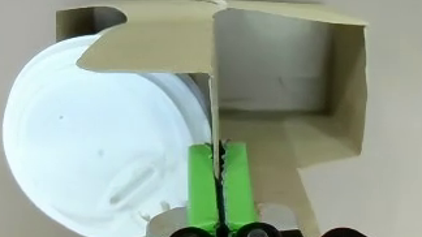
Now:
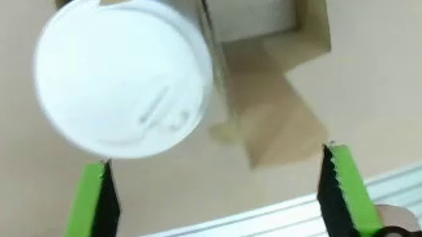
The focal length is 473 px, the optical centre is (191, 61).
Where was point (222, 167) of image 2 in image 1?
out of view
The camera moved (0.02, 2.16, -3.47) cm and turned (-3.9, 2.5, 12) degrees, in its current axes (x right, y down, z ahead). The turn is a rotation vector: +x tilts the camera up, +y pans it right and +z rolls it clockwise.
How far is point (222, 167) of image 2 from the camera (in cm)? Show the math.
Match in image 1: out of view, so can't triangulate
Estimated depth ≈ 43.7 cm
